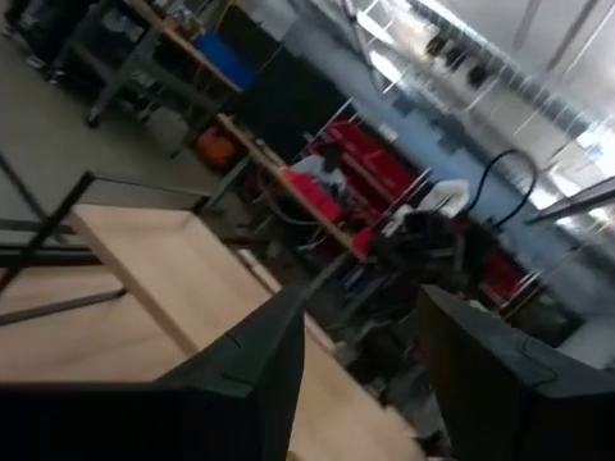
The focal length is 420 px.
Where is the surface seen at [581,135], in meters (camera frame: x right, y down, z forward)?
(2.228, -0.778, 3.244)

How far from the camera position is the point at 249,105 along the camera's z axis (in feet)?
13.694

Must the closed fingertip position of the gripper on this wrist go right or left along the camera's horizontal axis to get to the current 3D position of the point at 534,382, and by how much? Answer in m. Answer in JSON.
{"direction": "right", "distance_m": 0.017}

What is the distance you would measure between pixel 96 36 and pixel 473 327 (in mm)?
4186

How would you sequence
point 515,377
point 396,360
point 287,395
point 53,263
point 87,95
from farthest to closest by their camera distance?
point 87,95 > point 396,360 > point 53,263 > point 287,395 > point 515,377

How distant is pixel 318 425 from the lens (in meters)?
0.353

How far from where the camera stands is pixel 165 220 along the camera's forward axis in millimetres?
462

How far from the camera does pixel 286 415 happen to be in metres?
0.081

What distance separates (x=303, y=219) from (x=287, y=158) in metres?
0.910

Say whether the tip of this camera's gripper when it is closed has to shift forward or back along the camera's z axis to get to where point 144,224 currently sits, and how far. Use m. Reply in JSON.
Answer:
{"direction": "forward", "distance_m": 0.311}

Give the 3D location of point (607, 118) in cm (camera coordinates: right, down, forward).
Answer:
(228.6, -85.4, 301.5)

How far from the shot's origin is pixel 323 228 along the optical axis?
3.363 meters

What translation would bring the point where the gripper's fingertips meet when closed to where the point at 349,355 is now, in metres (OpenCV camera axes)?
(0.067, 0.228, 0.709)

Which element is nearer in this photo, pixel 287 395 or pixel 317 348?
pixel 287 395

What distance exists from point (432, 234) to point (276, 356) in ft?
1.972

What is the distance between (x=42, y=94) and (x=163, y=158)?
1074 mm

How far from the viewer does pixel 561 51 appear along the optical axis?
2976 millimetres

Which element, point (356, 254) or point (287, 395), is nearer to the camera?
point (287, 395)

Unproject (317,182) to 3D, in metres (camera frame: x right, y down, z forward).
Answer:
(0.084, -0.398, 3.457)

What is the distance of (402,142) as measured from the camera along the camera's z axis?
4275mm

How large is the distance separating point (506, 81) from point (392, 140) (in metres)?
1.191

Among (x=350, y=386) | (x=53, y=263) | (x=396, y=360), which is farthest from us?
(x=396, y=360)

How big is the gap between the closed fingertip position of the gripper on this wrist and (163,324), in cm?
25.8

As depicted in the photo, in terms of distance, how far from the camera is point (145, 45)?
339.3 cm

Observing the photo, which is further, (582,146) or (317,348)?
(582,146)

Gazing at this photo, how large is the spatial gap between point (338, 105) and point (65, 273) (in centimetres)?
403.8

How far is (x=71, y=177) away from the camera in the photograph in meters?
2.626
